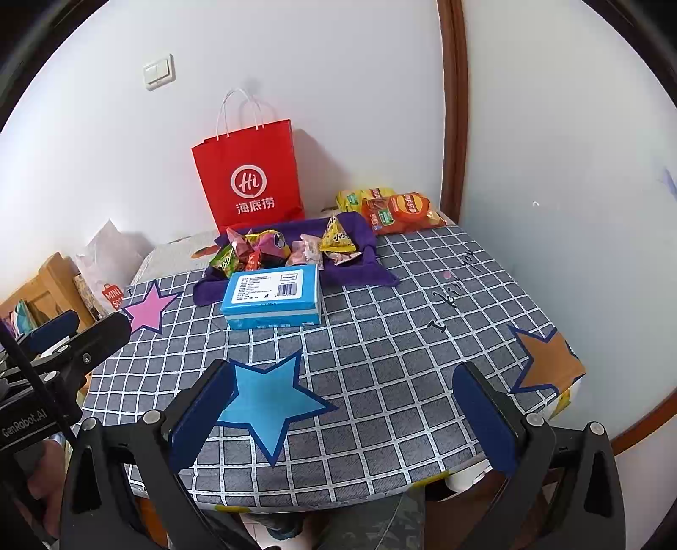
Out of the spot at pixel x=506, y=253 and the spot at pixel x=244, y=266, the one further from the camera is the spot at pixel x=506, y=253.
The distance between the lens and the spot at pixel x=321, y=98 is 541mm.
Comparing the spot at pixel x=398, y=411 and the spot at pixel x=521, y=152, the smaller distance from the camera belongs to the spot at pixel x=398, y=411.
